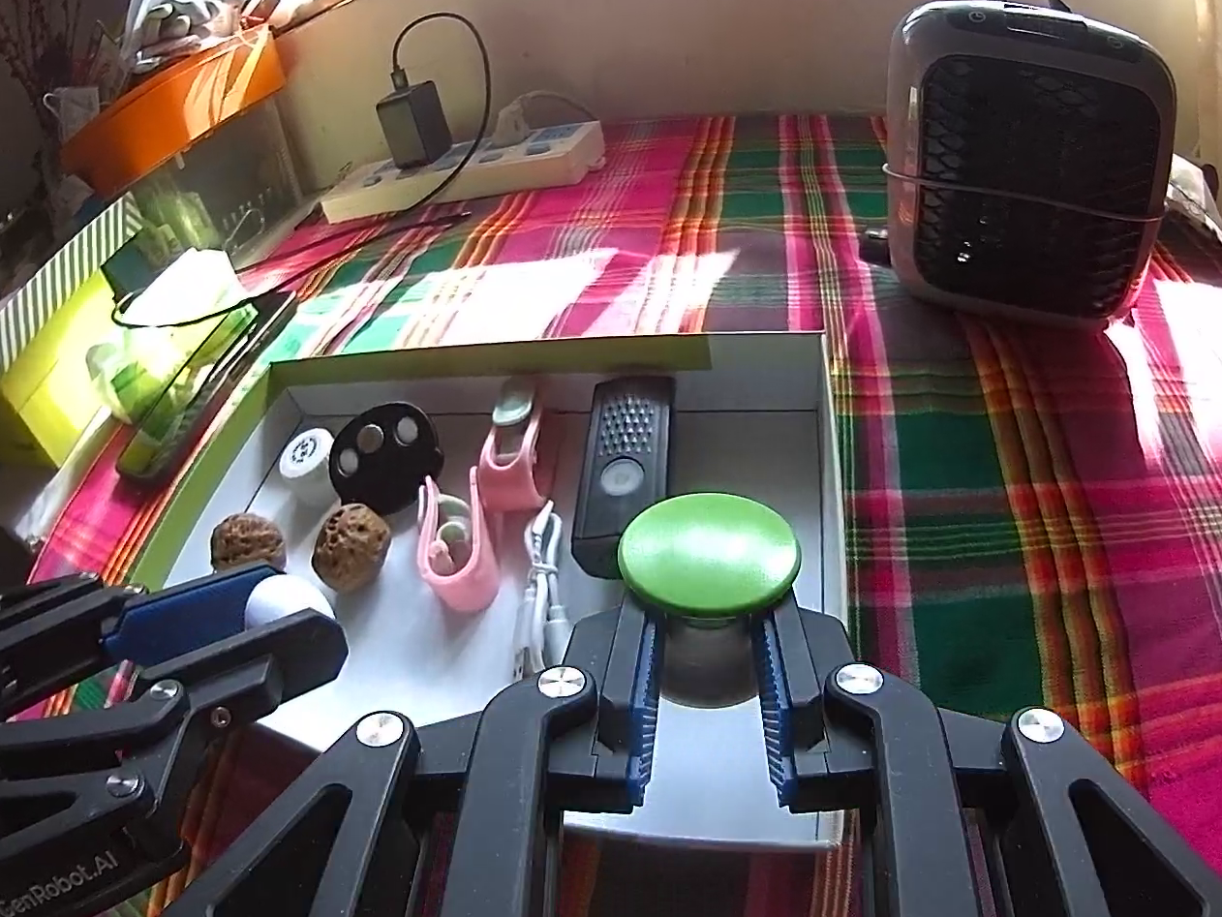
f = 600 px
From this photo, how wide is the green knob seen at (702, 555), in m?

0.033 m.

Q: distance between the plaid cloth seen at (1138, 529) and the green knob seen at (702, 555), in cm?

15.6 cm.

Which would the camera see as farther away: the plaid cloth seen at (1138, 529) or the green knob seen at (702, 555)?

The plaid cloth.

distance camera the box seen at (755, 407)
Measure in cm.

20.8 cm.

